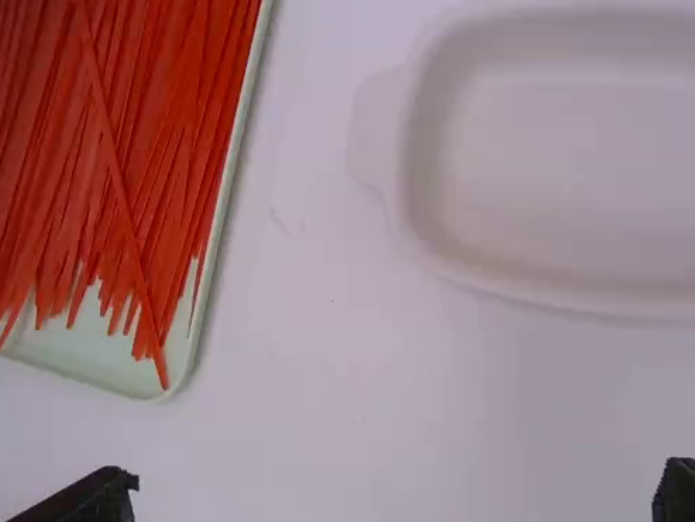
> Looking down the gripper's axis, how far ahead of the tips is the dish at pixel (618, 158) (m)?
0.214 m.
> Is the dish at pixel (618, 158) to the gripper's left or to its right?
Right.
